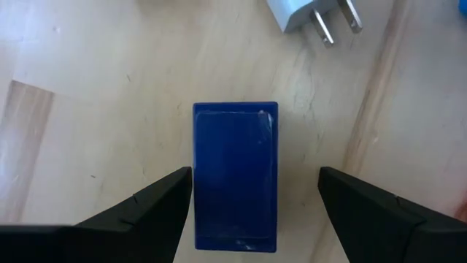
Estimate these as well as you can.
How would the gripper need to translate, in its own coordinates, for its tips to touch the white plug? Approximately 1.6 cm right, 6.7 cm up and 0.4 cm forward.
Tell me whether the navy block is left or right of the end effector. Looks like left.
What distance is the navy block from the camera at? That's 9.3 cm.
